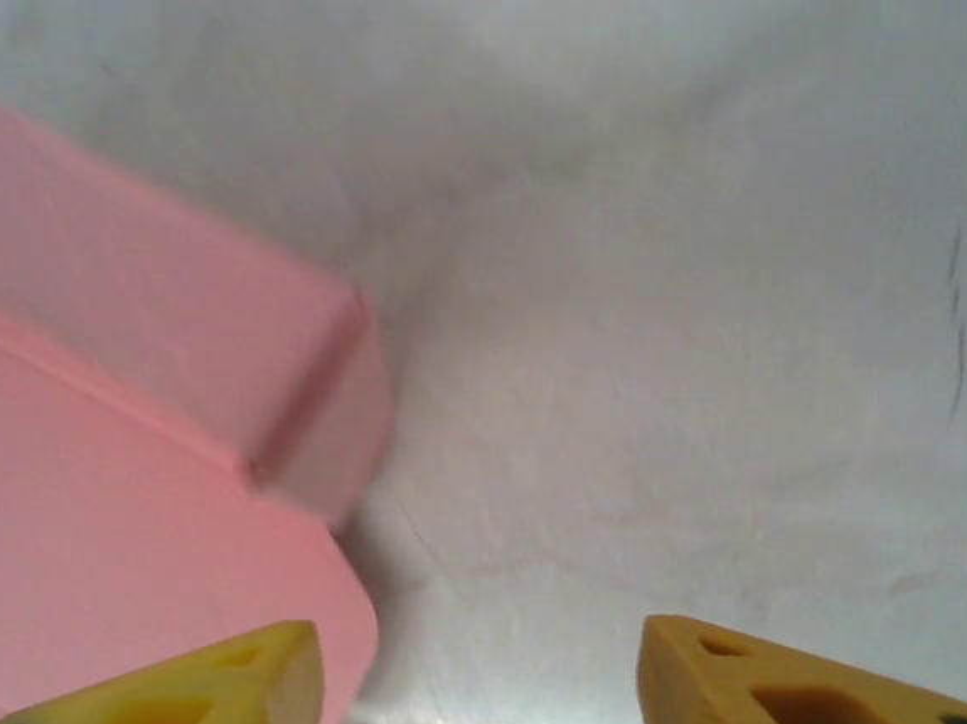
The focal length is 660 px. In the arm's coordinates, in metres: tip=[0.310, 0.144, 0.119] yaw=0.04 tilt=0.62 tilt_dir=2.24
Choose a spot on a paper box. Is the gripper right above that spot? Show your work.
Paper box: at (299, 413)
Where the gripper would land: (622, 536)
Error right in the picture: about -0.043 m
Error up in the picture: about 0.035 m
Picture right, in the arm's axes = (cos(yaw), sin(yaw)) = (cos(0.04), sin(0.04)) = (0.999, 0.040)
Picture up, in the arm's axes = (-sin(yaw), cos(yaw)) = (-0.040, 0.999)
Move = error right * picture right + error up * picture up = -0.043 * (0.999, 0.040) + 0.035 * (-0.040, 0.999) = (-0.044, 0.033) m
Goal = tip + move = (0.310, 0.144) + (-0.044, 0.033) = (0.266, 0.177) m
Length of the move = sqrt((-0.044)^2 + 0.033^2) = 0.055 m
Lined up (within 0.02 m)? 0.055 >= 0.02, so no
